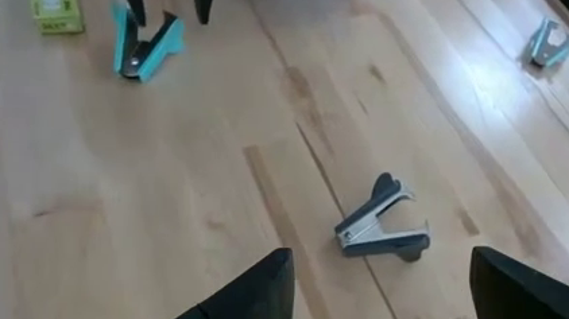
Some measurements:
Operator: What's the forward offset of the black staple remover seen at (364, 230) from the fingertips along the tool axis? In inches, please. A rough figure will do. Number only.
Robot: 6
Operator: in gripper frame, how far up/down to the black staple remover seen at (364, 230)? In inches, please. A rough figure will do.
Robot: down 2
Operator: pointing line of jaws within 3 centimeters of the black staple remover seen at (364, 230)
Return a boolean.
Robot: False
